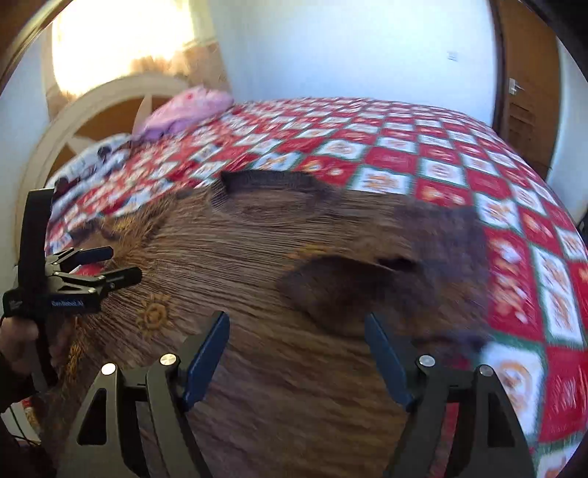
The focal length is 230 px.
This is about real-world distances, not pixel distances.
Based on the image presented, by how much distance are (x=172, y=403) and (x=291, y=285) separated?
0.462 feet

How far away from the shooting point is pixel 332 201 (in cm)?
25.5

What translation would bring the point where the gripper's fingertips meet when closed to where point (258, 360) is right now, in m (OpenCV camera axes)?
(-0.028, 0.040, 0.018)

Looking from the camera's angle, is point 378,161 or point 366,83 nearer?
point 378,161

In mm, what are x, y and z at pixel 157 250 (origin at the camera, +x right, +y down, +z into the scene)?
(-179, -4, 252)

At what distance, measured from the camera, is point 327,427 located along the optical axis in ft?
0.359

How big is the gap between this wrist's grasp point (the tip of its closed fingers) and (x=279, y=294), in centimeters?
5.7

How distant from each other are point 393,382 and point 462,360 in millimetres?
104

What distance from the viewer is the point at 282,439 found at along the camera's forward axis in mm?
106

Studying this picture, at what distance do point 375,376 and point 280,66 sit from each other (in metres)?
2.517

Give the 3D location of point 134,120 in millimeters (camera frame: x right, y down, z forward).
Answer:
(-1054, -859, 989)

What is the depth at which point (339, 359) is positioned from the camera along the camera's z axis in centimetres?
14.1

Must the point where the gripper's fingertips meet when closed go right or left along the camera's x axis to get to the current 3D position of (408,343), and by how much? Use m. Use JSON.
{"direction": "right", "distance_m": 0.044}

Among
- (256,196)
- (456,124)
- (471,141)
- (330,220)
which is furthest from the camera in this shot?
(456,124)

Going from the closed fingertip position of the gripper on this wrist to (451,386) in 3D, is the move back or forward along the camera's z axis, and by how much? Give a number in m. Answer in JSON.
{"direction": "back", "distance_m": 0.076}

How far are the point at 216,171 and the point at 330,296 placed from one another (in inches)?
15.01

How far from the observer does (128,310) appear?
188 mm

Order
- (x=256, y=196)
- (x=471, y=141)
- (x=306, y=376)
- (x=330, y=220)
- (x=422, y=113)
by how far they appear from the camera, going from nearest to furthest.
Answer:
1. (x=306, y=376)
2. (x=330, y=220)
3. (x=256, y=196)
4. (x=471, y=141)
5. (x=422, y=113)

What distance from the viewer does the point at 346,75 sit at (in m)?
1.563

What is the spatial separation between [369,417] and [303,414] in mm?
42

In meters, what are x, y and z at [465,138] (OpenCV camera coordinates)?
(0.469, -0.320, 0.435)

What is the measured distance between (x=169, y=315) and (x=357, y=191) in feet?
0.831

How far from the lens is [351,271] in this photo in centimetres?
18.2

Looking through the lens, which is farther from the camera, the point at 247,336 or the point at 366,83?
the point at 366,83

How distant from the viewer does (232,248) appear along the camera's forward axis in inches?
9.09

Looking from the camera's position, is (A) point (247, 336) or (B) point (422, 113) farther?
(B) point (422, 113)

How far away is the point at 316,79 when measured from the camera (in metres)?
1.692
